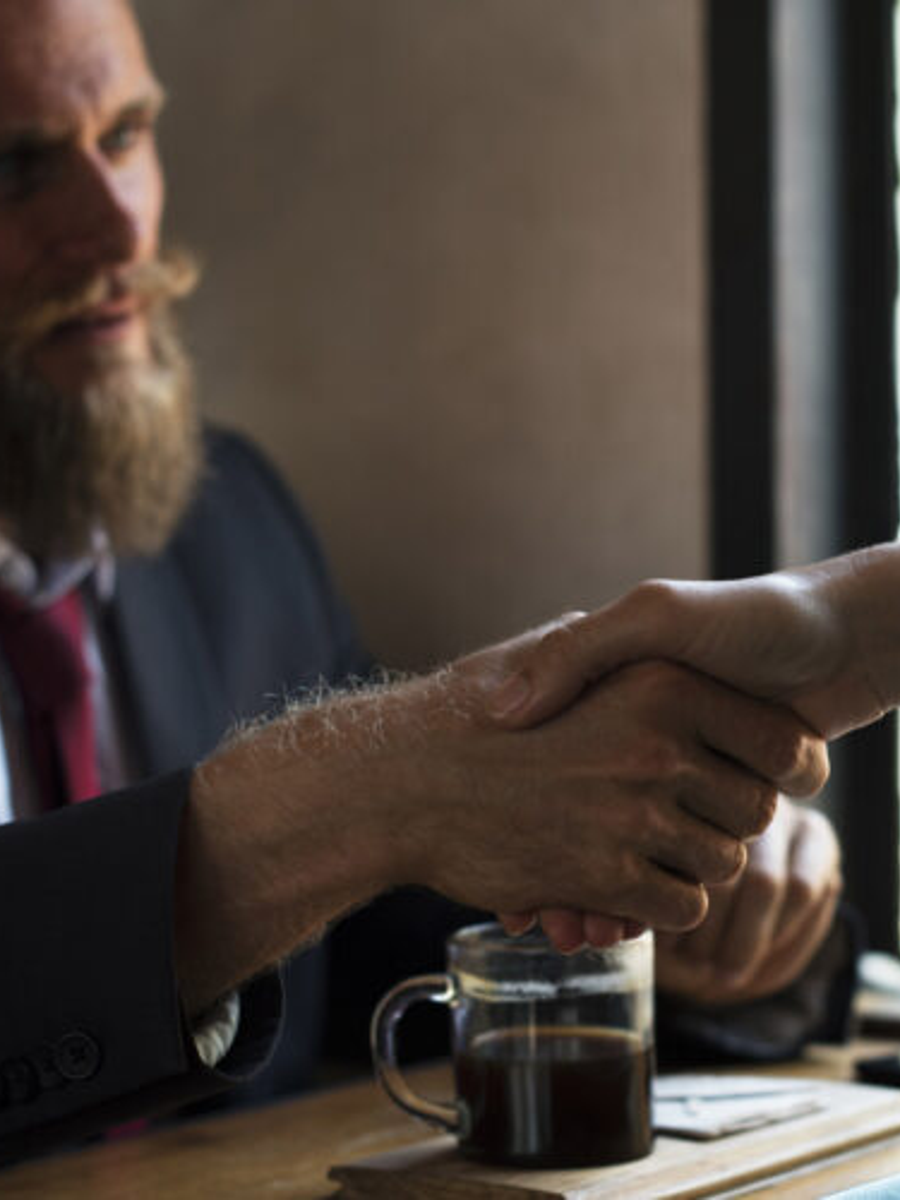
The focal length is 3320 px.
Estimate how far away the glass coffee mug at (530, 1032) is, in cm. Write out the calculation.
Edge pixels: (369, 1043), (654, 1043)
True span ~ 10.3 cm
Span in the image = 654 - 369 = 285 px
Distance = focal length * true span / span in the image = 3320 * 10.3 / 285 = 120.0 cm
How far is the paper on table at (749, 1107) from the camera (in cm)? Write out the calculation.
Edge pixels: (652, 1107), (825, 1107)
True span ~ 6.6 cm
Span in the image = 825 - 652 = 173 px
Distance = focal length * true span / span in the image = 3320 * 6.6 / 173 = 126.7 cm
